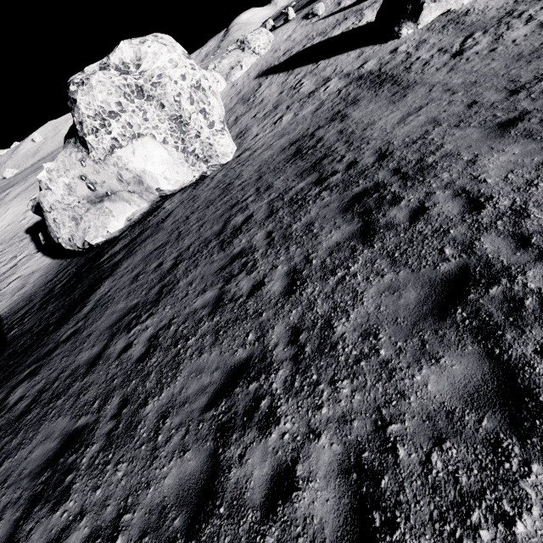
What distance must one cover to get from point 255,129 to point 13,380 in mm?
19170

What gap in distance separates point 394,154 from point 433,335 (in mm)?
6726

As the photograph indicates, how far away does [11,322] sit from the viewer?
52.9 ft

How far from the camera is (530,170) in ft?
18.2

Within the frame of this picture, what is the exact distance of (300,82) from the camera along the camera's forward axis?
22328mm

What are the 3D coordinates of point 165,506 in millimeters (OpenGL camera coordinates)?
(-1525, -3387, -3920)

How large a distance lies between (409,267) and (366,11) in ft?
111

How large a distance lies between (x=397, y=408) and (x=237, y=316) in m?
3.79

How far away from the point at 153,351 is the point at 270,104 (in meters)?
22.4

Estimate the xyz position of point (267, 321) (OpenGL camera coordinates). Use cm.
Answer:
(-8, -106, -577)

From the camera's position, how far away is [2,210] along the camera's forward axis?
41438mm

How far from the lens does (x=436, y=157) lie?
7.44 meters

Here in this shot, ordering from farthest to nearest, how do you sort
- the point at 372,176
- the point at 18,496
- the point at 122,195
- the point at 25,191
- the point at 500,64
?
the point at 25,191 > the point at 122,195 > the point at 500,64 > the point at 372,176 > the point at 18,496

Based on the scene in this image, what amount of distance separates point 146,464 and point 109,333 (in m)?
5.23

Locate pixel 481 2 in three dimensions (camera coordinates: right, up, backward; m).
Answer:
(13.26, 17.01, -17.14)

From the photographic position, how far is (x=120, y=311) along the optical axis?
31.1 ft

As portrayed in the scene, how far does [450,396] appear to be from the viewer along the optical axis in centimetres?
336

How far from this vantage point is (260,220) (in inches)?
378

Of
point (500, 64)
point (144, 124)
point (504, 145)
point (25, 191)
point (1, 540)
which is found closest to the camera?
point (1, 540)

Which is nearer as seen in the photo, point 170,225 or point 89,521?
point 89,521

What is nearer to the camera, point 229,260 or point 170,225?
point 229,260

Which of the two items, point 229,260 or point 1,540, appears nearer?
point 1,540

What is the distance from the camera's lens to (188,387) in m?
5.40
